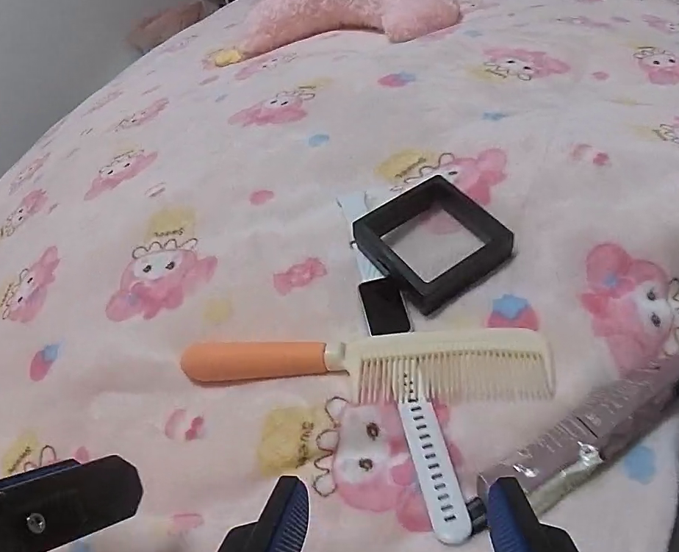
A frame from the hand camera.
| more distant of pixel [134, 156] / pixel [214, 296] | Pixel [134, 156]. |
| distance from camera to pixel [497, 384] | 20.4 centimeters. |
| pixel [648, 101] vs pixel [261, 426] farther | Pixel [648, 101]. |
| distance from pixel [584, 288] to pixel [497, 384] | 7.8 centimeters. |
| range to pixel [403, 325] | 24.0 centimeters. |
